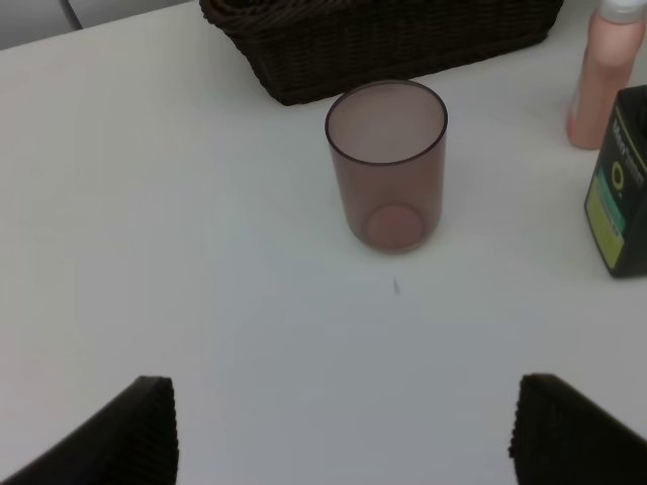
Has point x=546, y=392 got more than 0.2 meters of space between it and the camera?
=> No.
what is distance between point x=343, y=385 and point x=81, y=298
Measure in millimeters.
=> 182 millimeters or so.
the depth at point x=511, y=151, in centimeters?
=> About 44.0 centimeters.
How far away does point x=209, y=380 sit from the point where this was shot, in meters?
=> Its depth is about 0.360 meters.
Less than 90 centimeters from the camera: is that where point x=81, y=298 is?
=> Yes.
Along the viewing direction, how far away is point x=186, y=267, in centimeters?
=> 40.8 centimeters.
